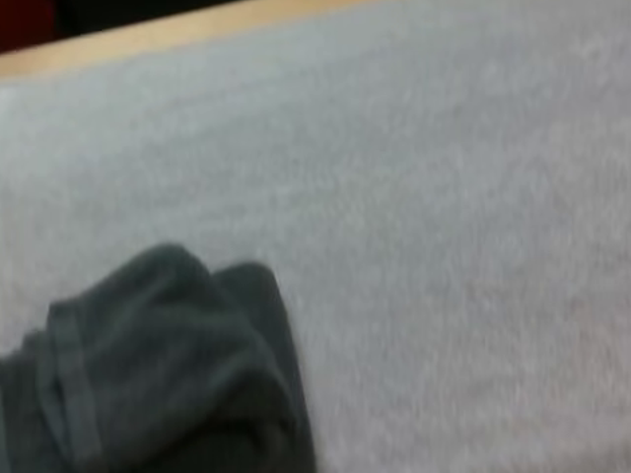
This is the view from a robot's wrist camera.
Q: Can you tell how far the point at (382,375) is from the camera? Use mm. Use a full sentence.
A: The camera sees the point at (382,375) at a depth of 415 millimetres.
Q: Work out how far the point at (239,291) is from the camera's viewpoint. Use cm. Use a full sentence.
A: The point at (239,291) has a depth from the camera of 44.2 centimetres.
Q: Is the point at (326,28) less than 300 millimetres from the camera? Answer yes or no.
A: No
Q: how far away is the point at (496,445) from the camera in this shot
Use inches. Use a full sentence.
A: From where the picture was taken, the point at (496,445) is about 15.1 inches away.
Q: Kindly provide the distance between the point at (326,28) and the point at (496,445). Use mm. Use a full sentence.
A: The segment joining the point at (326,28) and the point at (496,445) has a length of 348 millimetres.
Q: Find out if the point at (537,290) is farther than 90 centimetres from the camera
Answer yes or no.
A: No
